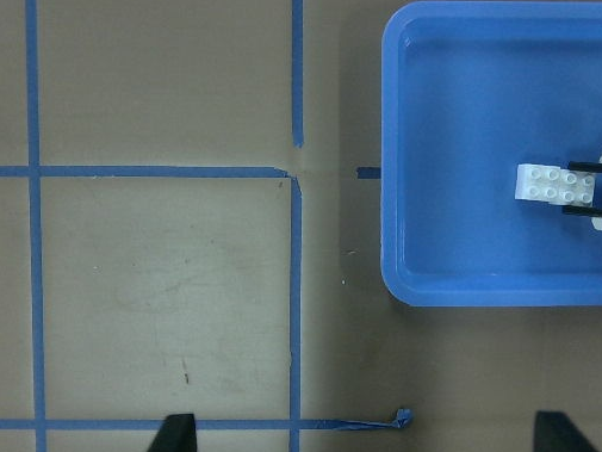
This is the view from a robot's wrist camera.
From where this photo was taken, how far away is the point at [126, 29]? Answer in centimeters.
50.7 centimeters.
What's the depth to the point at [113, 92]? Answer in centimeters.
51.2 centimeters.
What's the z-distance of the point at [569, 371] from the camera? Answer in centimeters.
51.9 centimeters.
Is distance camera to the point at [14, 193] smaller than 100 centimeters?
Yes.
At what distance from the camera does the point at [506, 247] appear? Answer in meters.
0.511 meters.
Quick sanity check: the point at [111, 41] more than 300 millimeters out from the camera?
Yes.
